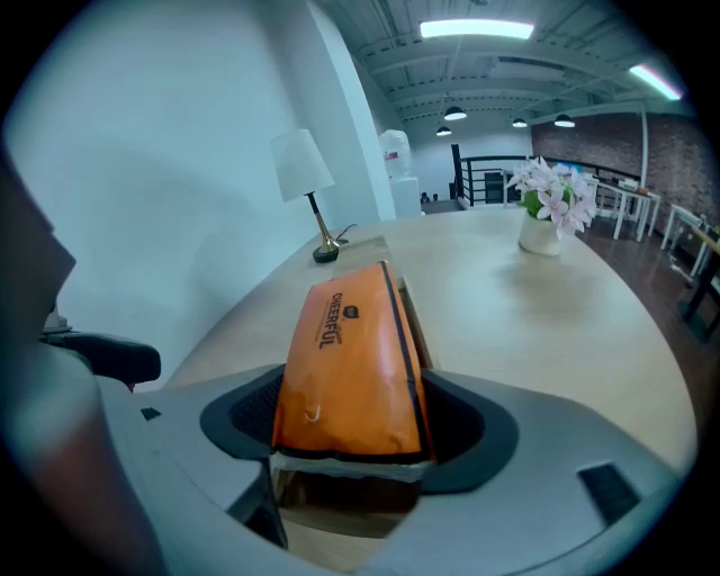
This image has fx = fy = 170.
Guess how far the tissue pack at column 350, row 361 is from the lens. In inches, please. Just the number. 3.6
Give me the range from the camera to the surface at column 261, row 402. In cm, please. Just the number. 7.4
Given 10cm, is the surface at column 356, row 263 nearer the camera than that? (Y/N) N
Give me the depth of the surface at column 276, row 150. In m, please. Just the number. 0.343
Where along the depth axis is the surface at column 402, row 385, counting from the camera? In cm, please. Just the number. 8.0
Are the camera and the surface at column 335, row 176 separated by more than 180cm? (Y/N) N
